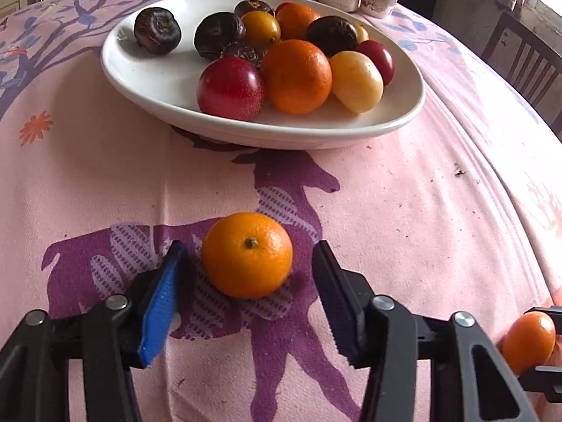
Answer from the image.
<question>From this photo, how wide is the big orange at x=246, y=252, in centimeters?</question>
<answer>My estimate is 3.4 centimeters.</answer>
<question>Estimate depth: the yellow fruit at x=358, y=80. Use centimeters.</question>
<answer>16.2 centimeters, roughly.</answer>
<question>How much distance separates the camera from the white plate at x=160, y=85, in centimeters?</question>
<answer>Somewhere near 19.3 centimeters.</answer>
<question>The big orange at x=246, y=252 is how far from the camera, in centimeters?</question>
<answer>About 9.9 centimeters from the camera.</answer>
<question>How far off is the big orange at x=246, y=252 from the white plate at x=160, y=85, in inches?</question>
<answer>My estimate is 5.7 inches.</answer>
